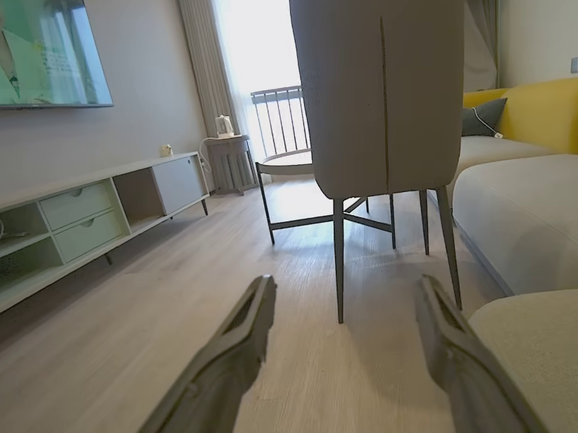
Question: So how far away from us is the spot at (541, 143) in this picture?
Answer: Approx. 67.1 inches

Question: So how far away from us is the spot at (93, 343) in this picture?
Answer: Approx. 53.2 inches

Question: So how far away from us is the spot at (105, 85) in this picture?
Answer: Approx. 108.3 inches

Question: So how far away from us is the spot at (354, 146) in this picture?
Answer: Approx. 35.9 inches

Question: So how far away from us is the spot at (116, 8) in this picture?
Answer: Approx. 119.6 inches

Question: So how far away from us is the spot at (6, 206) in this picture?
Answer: Approx. 61.8 inches

